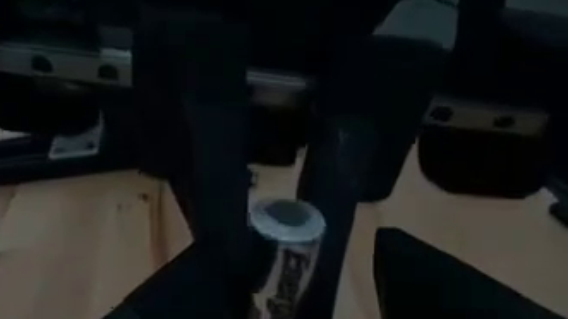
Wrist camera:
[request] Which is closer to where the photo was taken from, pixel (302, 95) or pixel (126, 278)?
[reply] pixel (302, 95)
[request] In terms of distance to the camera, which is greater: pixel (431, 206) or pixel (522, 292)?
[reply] pixel (431, 206)
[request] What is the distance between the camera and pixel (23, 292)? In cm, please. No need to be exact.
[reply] ~40 cm
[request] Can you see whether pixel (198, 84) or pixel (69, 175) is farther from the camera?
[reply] pixel (69, 175)
